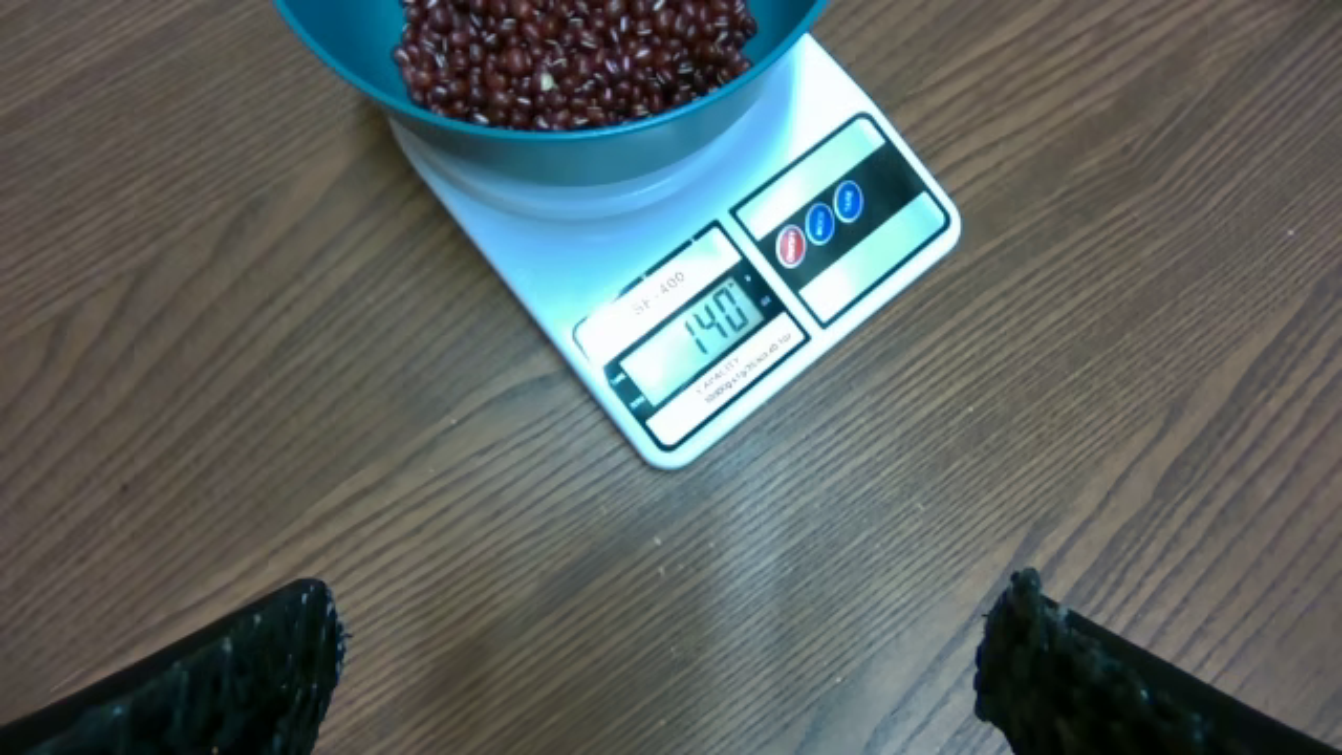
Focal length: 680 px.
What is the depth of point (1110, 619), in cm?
24.7
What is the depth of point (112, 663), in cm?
23.6
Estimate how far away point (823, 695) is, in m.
0.240
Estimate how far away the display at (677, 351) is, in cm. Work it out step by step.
True size ~ 5.1 cm
Edges: (636, 383), (747, 298)
Size in pixels = sqrt((747 - 636)**2 + (383 - 298)**2) = 140 px
Depth = focal length * true size / size in pixels = 680 * 5.1 / 140 = 24.8 cm
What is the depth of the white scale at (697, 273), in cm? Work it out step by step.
True size ~ 15.1 cm
Edges: (527, 308), (837, 65)
Size in pixels = sqrt((837 - 527)**2 + (308 - 65)**2) = 394 px
Depth = focal length * true size / size in pixels = 680 * 15.1 / 394 = 26.1 cm
